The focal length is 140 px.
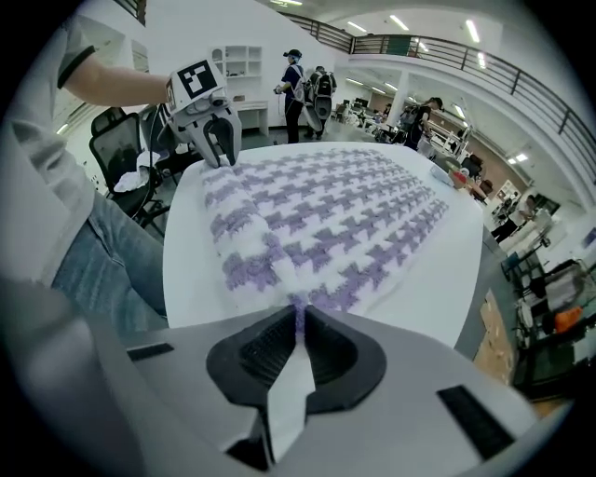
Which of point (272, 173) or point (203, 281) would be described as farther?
point (272, 173)

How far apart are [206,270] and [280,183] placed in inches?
7.04

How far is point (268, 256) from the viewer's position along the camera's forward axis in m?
0.132

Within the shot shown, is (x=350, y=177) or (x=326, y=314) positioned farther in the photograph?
(x=350, y=177)

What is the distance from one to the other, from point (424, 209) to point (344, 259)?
9.93 inches

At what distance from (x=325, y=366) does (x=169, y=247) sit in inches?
8.38

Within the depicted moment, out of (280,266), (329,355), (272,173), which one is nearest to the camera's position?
(329,355)

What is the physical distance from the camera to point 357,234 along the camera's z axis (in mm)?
177

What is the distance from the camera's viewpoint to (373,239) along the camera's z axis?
17.5 cm

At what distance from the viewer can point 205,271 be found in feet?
0.444

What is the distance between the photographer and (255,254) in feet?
0.435

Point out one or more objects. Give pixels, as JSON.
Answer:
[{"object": "office chair", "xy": [116, 140]}]

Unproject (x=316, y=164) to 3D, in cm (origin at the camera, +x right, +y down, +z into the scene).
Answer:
(4.3, -17.0, 29.1)

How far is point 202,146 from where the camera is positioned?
0.204 meters

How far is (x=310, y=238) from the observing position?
6.58 inches

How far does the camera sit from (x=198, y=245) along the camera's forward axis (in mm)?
153

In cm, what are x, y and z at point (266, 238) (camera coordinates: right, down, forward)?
(-3.0, -0.2, 13.9)

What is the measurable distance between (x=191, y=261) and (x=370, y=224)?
23.9cm
